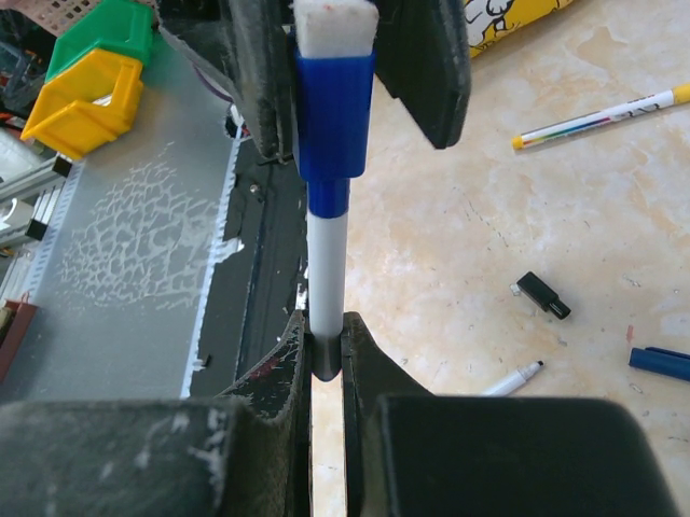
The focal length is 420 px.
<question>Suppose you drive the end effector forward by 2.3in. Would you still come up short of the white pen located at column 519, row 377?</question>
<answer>Nope.</answer>
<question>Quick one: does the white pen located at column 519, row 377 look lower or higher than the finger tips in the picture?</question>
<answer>Lower.</answer>
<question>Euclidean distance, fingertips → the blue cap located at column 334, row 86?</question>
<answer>Approx. 9.5cm.</answer>
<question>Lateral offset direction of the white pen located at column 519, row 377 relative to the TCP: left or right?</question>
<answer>Right.</answer>
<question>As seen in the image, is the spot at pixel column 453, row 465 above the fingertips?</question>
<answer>Nope.</answer>
